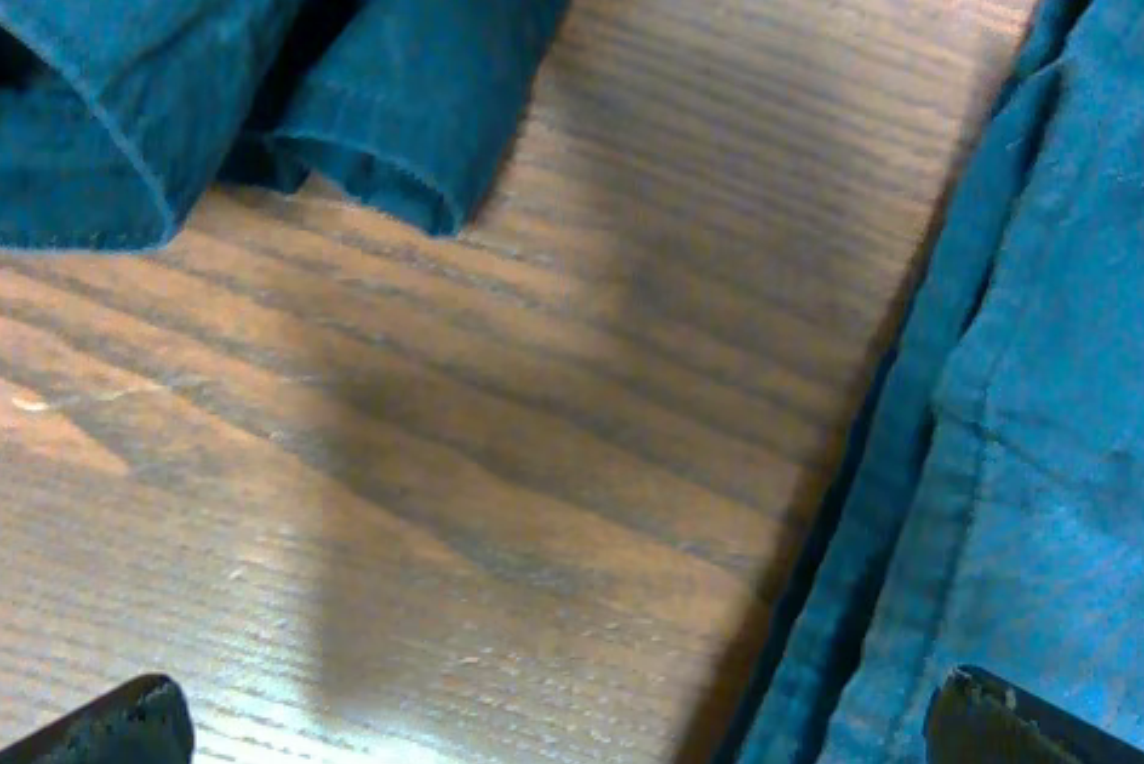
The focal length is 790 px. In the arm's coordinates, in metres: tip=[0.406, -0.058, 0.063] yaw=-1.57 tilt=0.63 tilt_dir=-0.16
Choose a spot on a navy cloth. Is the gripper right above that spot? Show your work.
Navy cloth: at (13, 122)
Where the gripper would land: (515, 649)
Offset right in the image ~ -0.099 m
Offset up in the image ~ 0.098 m
Image right, in the arm's axes = (cos(yaw), sin(yaw)) = (cos(-1.57), sin(-1.57)) = (0.001, -1.000)
Image up, in the arm's axes = (-sin(yaw), cos(yaw)) = (1.000, 0.001)
Move = offset right * image right + offset up * image up = -0.099 * (0.001, -1.000) + 0.098 * (1.000, 0.001) = (0.098, 0.099) m
New position = tip + move = (0.406, -0.058) + (0.098, 0.099) = (0.504, 0.041) m
Length of the move = sqrt(0.098**2 + 0.099**2) = 0.139 m
Lined up (within 0.02 m)? 0.139 >= 0.02, so no
